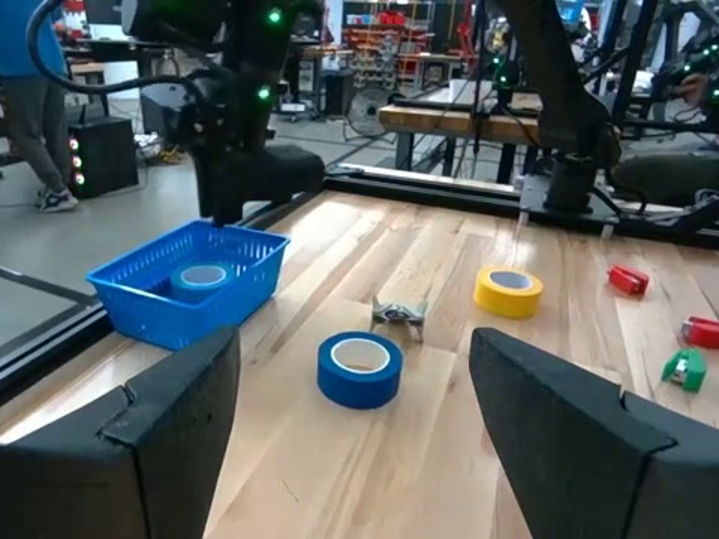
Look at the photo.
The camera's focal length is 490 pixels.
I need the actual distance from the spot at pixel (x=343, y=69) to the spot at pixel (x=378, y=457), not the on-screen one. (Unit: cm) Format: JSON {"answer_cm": 401.1}
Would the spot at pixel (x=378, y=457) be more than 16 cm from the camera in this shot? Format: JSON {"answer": true}
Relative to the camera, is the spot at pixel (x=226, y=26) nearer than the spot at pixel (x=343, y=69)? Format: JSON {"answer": true}
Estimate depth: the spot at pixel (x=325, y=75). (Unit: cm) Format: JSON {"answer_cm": 396.0}
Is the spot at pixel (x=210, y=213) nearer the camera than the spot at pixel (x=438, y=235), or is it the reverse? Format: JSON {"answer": "spot at pixel (x=210, y=213)"}
